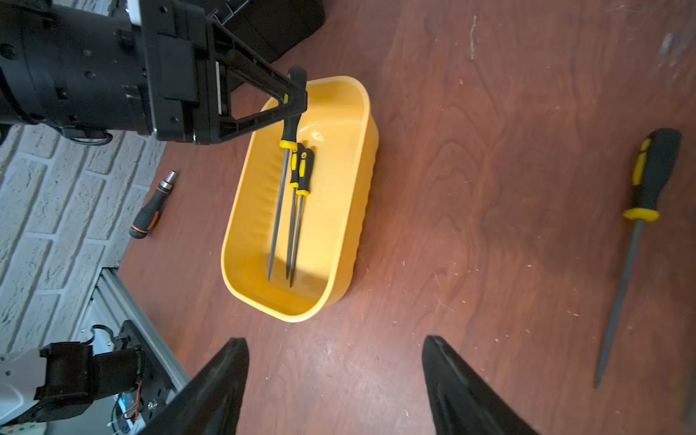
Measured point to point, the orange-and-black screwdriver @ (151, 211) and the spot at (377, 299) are 51.7 centimeters apart.
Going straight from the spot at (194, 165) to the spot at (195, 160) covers 1.0 centimeters.
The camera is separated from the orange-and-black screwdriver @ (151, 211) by 51.9 centimeters.
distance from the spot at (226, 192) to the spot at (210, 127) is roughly 30.4 centimeters
